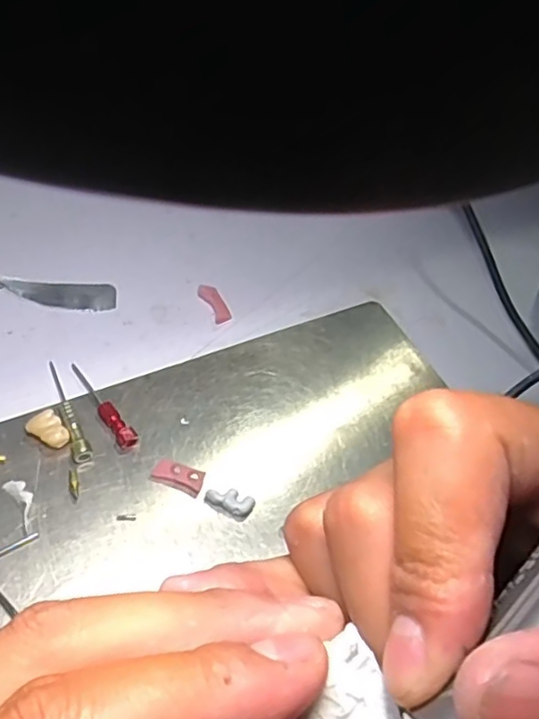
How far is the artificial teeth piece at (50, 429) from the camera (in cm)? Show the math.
Edge pixels: (37, 413), (59, 449)
Physical size parallel to the image plane ≈ 2.1 cm
Size in pixels = √((59 - 37)² + (449 - 413)²) = 42 px
Focal length ≈ 610 px
Distance from the camera = focal length · physical size / size in pixels = 610 · 2.1 / 42 = 30.5 cm
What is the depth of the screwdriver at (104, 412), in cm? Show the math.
Edge pixels: (70, 365), (136, 445)
Physical size parallel to the image plane ≈ 5.4 cm
Size in pixels = √((136 - 70)² + (445 - 365)²) = 104 px
Distance from the camera = focal length · physical size / size in pixels = 610 · 5.4 / 104 = 31.7 cm
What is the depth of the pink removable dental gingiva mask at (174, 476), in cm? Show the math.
Edge pixels: (153, 467), (203, 486)
Physical size parallel to the image plane ≈ 2.6 cm
Size in pixels = √((203 - 153)² + (486 - 467)²) = 53 px
Distance from the camera = focal length · physical size / size in pixels = 610 · 2.6 / 53 = 29.9 cm
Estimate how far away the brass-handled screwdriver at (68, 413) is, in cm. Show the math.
Edge pixels: (53, 361), (78, 466)
Physical size parallel to the image plane ≈ 5.5 cm
Size in pixels = √((78 - 53)² + (466 - 361)²) = 108 px
Distance from the camera = focal length · physical size / size in pixels = 610 · 5.5 / 108 = 31.1 cm
